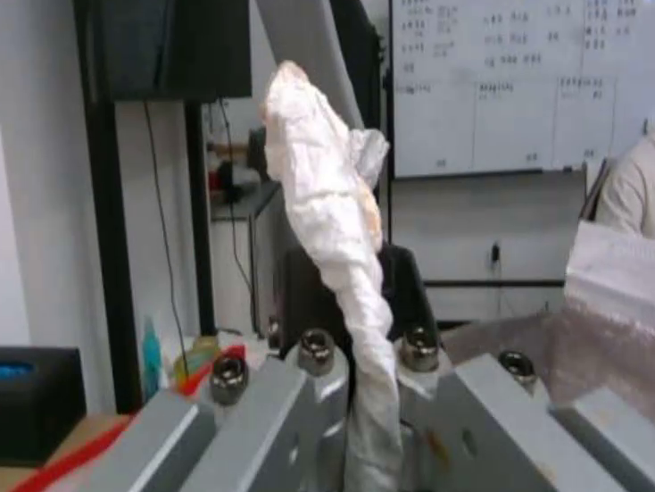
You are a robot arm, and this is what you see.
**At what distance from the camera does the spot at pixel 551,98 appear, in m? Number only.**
2.70

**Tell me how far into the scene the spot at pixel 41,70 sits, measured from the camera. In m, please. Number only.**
0.74

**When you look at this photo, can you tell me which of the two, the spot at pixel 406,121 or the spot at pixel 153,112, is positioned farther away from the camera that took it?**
spot at pixel 406,121

